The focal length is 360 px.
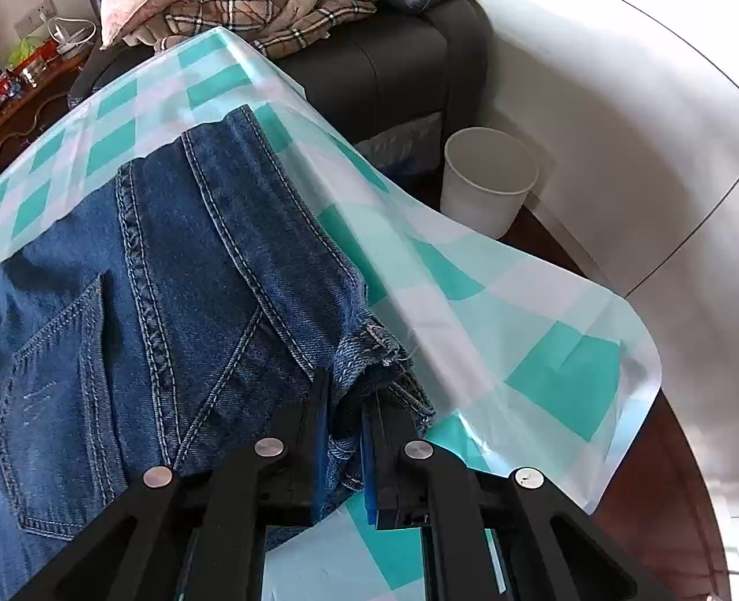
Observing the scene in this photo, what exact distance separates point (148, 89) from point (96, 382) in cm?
31.5

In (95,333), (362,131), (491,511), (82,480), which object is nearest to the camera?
(491,511)

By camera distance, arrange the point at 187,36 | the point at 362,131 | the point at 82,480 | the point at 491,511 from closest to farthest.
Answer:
the point at 491,511, the point at 82,480, the point at 187,36, the point at 362,131

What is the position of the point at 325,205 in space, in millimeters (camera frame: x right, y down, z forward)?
(-22, -48, 175)

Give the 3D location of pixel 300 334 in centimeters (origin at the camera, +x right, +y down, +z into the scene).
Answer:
(-2.5, 1.2, 12.7)

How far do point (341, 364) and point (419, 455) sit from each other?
4.3 centimetres

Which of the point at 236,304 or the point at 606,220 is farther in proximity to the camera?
the point at 606,220

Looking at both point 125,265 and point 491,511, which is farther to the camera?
point 125,265

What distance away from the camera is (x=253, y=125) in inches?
6.33

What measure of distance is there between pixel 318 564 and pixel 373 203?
0.176m

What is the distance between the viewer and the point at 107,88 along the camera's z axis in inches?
11.71

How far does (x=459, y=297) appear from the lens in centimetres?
21.6

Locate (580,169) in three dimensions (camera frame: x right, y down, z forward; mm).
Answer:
(489, -292, 672)

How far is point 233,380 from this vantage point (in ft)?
0.398

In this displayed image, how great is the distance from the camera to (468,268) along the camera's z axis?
0.243 m

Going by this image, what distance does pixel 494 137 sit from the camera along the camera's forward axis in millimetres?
787

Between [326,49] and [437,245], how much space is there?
51.1 cm

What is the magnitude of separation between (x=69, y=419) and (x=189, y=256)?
0.100m

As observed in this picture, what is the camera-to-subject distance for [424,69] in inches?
23.83

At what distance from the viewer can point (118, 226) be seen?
0.466ft

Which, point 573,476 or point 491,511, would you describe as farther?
point 573,476

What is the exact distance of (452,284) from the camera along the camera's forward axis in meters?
0.224

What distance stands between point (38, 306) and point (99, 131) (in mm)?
220
